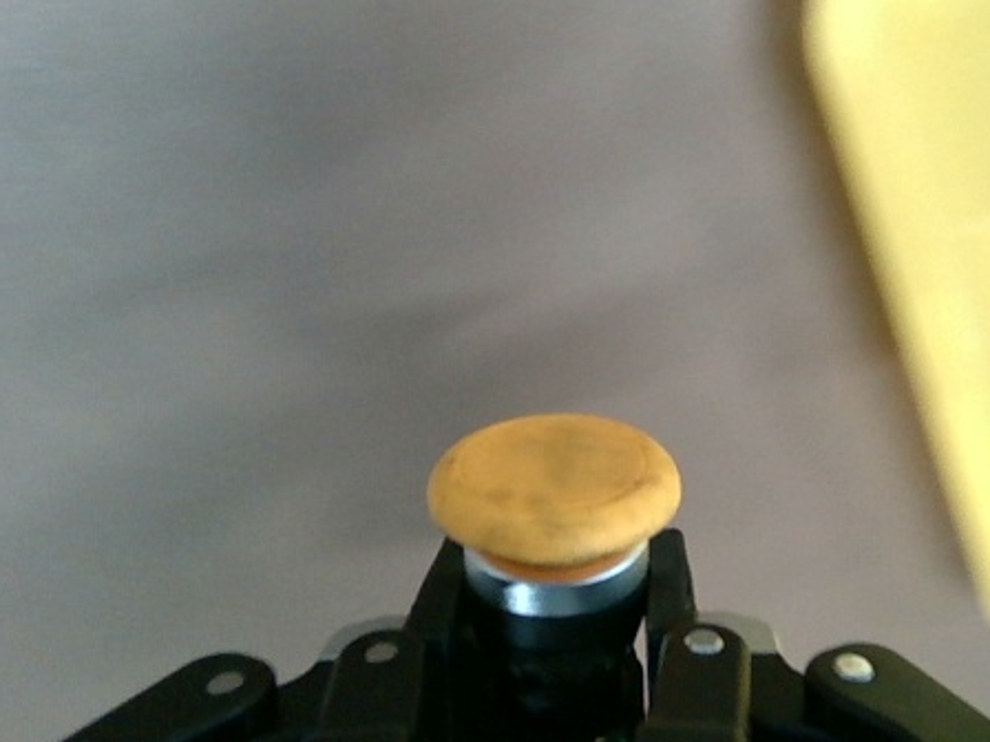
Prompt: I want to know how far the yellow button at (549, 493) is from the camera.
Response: About 12 cm.

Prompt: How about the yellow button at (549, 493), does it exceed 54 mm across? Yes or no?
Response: No.

